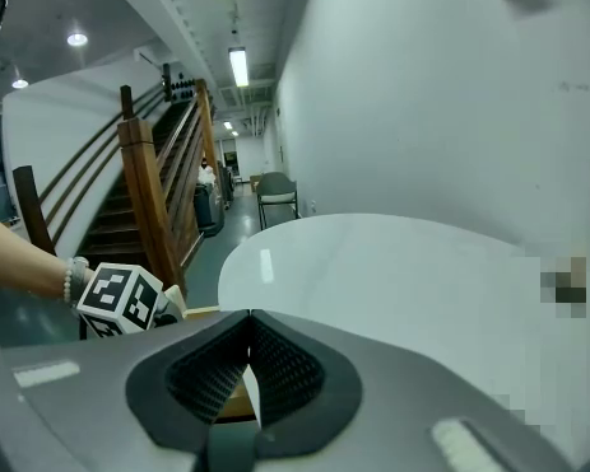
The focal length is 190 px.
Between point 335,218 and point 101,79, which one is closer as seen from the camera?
point 335,218

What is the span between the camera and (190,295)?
131.6 cm

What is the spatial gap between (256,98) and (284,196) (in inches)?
103.35

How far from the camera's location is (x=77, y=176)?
1176 millimetres

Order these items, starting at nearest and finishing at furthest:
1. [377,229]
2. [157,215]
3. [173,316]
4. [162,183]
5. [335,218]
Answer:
[173,316], [377,229], [335,218], [157,215], [162,183]

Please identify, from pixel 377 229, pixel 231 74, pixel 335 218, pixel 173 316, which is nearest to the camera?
pixel 173 316

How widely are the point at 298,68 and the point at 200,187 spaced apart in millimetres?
1687

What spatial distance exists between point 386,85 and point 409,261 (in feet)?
2.239

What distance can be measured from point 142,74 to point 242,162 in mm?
3077

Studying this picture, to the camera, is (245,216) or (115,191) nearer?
(115,191)

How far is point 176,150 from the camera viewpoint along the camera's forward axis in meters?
1.466

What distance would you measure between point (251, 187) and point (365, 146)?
437.6 cm

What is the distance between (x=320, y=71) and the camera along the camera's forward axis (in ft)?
3.543

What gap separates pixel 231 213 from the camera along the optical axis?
3.244 meters

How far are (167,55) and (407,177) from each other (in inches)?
246.39

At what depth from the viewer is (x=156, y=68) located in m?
2.577

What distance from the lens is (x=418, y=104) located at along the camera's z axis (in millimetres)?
501

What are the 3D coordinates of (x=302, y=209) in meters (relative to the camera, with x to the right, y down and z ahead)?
(0.100, -0.333, 2.416)

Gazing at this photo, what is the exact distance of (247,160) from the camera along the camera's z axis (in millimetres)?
4631

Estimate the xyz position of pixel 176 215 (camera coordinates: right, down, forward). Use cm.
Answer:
(-102.7, -16.8, 146.5)

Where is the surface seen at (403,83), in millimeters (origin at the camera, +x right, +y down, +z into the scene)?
(396, -499, 521)

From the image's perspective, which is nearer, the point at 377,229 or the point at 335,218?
the point at 377,229

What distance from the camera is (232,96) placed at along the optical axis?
115.62 inches
